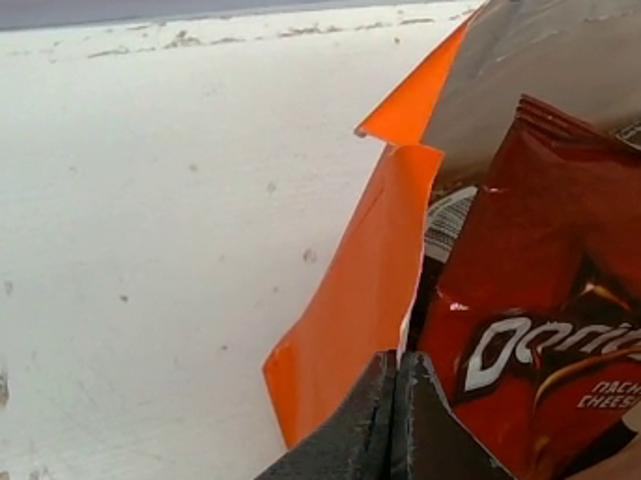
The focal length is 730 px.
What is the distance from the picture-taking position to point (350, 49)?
0.459 m

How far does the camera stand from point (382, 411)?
108 mm

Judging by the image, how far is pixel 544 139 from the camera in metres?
0.181

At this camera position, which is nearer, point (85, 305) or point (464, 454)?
point (464, 454)

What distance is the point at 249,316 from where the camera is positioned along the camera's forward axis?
0.397 metres

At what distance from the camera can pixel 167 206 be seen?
0.414 metres

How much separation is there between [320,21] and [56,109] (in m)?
0.161

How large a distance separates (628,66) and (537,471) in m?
0.141

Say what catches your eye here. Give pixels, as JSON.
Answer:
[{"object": "paper bag", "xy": [339, 310]}]

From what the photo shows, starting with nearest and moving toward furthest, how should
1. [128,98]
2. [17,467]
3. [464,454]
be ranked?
[464,454]
[17,467]
[128,98]

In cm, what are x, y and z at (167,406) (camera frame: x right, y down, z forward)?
(-7.4, 8.3, 37.8)

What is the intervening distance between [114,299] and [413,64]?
0.226m

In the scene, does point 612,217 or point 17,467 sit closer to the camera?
point 612,217

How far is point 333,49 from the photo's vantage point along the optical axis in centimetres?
45.7

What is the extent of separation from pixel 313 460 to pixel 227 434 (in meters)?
0.296

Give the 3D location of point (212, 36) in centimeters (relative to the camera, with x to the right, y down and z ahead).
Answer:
(-6.3, -12.2, 45.3)

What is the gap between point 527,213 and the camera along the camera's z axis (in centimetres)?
18.6

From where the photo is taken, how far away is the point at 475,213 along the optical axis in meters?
0.184
